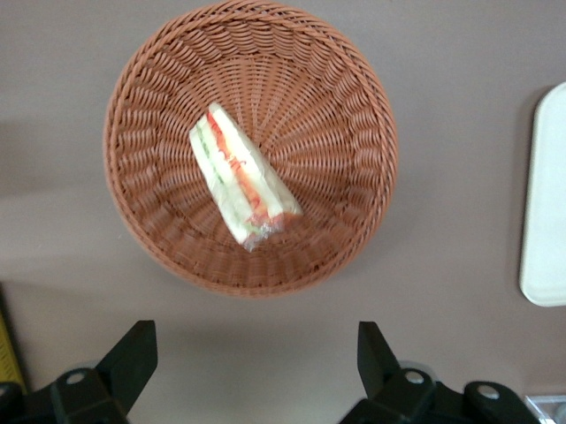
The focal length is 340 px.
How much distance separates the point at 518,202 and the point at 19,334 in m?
0.66

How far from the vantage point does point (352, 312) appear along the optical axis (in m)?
0.45

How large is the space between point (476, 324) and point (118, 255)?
470 mm

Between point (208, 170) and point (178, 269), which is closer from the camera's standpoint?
point (208, 170)

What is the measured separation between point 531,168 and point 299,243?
0.28 metres

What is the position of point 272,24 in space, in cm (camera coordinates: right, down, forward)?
(-1.1, -17.4, 30.9)

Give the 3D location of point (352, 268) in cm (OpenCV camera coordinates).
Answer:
(8.4, 6.5, 42.8)

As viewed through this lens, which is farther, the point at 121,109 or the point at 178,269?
the point at 178,269

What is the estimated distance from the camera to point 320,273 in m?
0.37

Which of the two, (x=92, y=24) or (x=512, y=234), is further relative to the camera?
(x=512, y=234)

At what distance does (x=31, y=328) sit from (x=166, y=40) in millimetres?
417

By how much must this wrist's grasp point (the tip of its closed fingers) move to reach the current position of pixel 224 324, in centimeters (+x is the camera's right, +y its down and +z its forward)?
(-6.9, 9.1, 29.0)

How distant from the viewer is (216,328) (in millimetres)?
456

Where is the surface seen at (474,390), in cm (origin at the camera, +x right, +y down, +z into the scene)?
(5.3, 4.9, 9.6)

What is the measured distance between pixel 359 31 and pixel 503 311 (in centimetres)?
38.7

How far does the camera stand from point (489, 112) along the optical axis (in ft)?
1.23

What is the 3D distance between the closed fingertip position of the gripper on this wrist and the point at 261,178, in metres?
0.16

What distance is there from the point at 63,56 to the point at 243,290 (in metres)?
0.32

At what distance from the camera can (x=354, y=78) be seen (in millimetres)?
321

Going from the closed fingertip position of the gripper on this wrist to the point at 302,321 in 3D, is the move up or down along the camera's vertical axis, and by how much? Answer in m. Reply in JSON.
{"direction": "down", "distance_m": 0.086}

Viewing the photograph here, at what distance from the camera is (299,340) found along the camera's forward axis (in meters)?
0.46

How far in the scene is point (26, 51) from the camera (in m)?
0.36

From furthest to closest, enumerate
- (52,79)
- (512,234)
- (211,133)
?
(512,234) > (52,79) > (211,133)

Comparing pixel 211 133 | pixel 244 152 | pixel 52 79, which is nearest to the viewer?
pixel 244 152

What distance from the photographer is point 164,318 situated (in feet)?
1.49

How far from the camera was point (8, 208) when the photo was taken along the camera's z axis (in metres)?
0.41

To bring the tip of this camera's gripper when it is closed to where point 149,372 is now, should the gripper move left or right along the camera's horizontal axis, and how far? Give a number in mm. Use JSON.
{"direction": "left", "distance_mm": 43}
